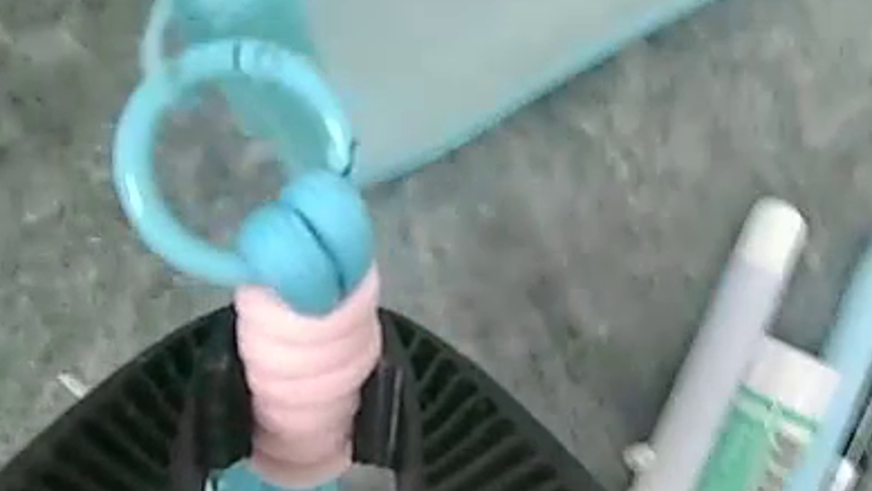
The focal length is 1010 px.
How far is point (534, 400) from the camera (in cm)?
22.8
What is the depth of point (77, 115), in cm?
20.6
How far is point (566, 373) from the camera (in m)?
0.229
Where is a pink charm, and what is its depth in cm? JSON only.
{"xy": [308, 384], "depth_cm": 11.9}
